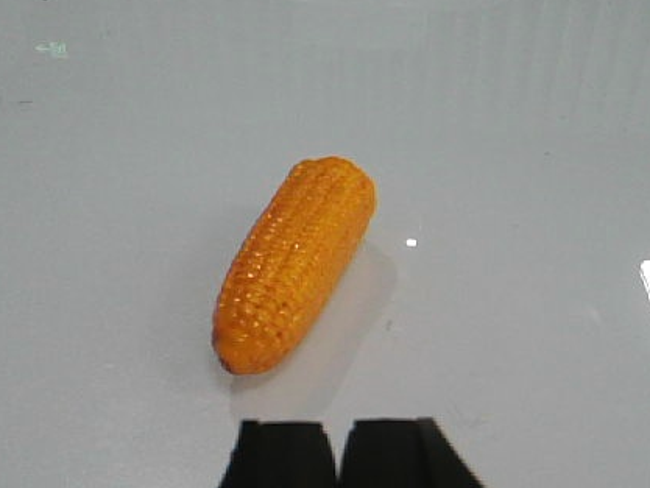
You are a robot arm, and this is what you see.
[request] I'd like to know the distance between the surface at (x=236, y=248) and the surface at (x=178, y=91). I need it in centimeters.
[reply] 19.8 cm
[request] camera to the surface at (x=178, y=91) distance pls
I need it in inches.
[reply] 21.7 in
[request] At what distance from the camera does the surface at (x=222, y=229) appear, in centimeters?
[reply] 41.2 cm
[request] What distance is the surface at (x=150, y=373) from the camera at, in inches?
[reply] 12.8 in
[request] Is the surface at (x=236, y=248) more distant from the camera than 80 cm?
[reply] no
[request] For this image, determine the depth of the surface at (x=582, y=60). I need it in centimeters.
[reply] 59.6 cm
